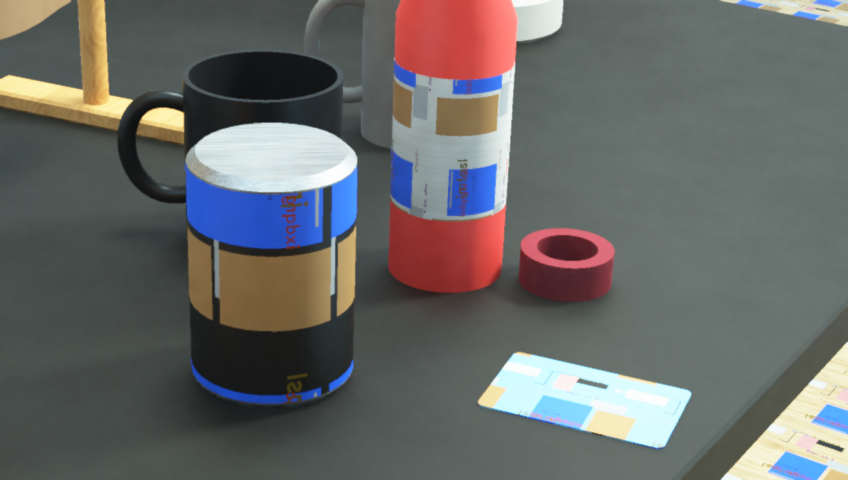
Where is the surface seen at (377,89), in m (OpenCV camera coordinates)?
(-0.029, -0.093, 0.976)

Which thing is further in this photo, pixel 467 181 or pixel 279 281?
pixel 467 181

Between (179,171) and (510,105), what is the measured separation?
0.245 meters

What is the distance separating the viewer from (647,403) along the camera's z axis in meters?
0.712

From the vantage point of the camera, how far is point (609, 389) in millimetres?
723

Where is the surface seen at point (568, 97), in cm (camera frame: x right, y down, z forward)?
(10.0, -9.8, 108.6)

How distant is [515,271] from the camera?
833 millimetres

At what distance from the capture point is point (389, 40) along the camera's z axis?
95.8 cm

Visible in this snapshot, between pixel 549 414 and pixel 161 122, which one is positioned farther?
pixel 161 122

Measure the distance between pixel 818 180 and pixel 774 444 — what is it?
1.250 metres

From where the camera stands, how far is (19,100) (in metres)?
1.016

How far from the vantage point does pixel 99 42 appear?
0.987 m

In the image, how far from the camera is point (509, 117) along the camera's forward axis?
790 millimetres

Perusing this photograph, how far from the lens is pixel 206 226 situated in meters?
0.667

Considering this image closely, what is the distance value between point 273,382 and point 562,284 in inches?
7.11

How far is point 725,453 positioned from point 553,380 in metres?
0.084

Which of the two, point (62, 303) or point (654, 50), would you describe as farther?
point (654, 50)

